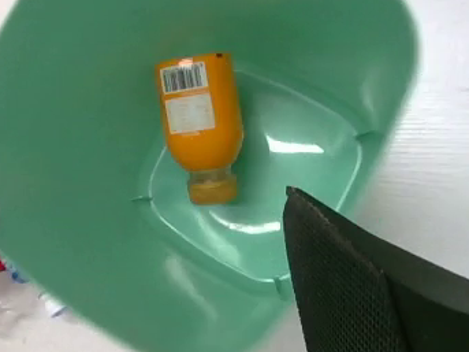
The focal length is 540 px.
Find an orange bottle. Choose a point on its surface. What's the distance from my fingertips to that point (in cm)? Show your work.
Where the fingertips would meet: at (137, 198), depth: about 14.9 cm
Orange bottle: at (194, 85), depth: about 42.8 cm
Forward = object depth - fingertip depth = 42.8 - 14.9 = 27.9 cm
Right of the fingertips: about 3.4 cm
Down from the fingertips: about -5.9 cm
Total distance = sqrt(forward^2 + right^2 + down^2) = sqrt(27.9^2 + 3.4^2 + (-5.9)^2) = 28.7 cm
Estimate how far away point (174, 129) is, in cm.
44.1
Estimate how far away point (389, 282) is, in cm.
8.3
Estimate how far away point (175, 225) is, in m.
0.500
